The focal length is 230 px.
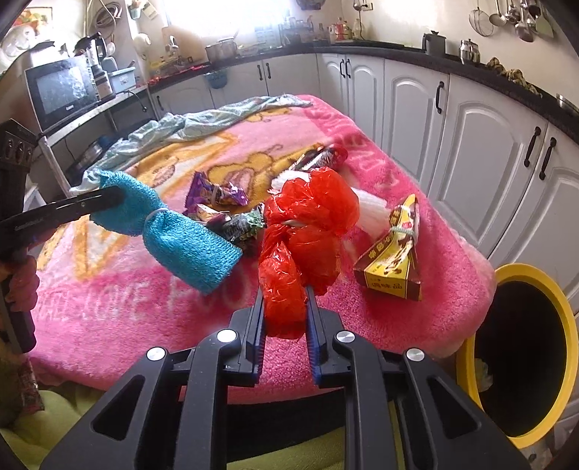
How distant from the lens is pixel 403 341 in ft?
0.500

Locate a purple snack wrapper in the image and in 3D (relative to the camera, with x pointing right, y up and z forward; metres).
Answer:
(216, 193), at (-0.095, 0.054, 0.288)

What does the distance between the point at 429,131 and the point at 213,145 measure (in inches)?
31.76

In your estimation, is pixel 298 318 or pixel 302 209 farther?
pixel 302 209

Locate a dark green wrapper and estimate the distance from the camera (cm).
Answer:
(244,227), 23.0 cm

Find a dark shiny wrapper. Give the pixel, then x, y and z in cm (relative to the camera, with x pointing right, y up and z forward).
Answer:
(321, 157), at (4.5, 10.7, 30.7)

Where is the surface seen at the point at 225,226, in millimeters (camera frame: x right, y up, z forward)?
(-65, 9, 227)

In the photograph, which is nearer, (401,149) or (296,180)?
(296,180)

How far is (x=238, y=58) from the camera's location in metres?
1.269

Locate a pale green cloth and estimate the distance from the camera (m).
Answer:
[197,123], 0.523 m

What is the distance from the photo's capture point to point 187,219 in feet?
0.667

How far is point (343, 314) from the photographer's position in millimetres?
180

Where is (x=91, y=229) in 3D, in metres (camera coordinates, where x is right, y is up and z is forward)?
(-0.383, 0.012, 0.325)

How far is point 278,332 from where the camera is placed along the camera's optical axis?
0.317 feet

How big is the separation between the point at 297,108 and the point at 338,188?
524mm

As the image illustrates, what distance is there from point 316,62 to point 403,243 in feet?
5.885

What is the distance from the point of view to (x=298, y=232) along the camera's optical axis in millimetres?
130

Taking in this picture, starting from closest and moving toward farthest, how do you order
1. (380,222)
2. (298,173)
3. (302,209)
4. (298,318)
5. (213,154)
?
(298,318) < (302,209) < (380,222) < (298,173) < (213,154)

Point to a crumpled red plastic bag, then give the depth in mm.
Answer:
[306, 229], 132 mm

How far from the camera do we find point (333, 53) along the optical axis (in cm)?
114.9

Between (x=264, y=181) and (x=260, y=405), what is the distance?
274 millimetres

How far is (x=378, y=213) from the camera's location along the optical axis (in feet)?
0.690

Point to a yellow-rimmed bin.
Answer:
(566,326)
